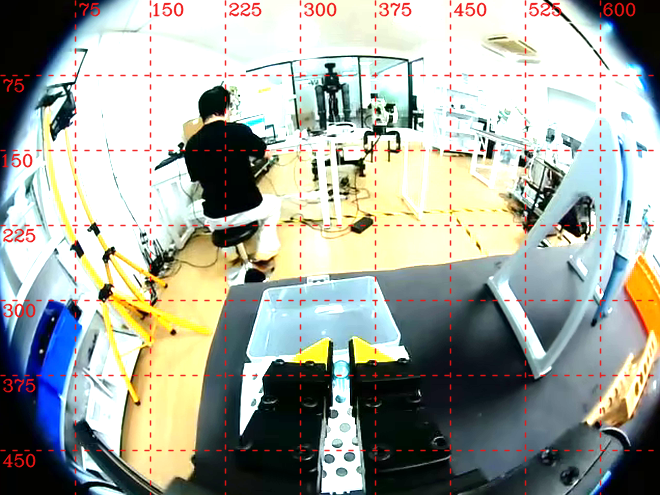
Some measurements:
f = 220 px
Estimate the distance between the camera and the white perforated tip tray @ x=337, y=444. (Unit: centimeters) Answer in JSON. {"result_cm": 9.9}
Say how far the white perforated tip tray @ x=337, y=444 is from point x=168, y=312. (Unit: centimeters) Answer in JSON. {"result_cm": 167.4}
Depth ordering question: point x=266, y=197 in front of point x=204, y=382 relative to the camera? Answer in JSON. {"result": false}
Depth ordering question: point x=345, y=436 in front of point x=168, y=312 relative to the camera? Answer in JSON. {"result": true}
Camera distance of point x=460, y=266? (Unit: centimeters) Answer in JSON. {"result_cm": 30.1}
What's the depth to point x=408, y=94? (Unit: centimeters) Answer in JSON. {"result_cm": 431.5}
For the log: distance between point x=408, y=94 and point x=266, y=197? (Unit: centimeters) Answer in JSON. {"result_cm": 513.9}
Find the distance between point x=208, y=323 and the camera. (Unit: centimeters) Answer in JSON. {"result_cm": 116.5}
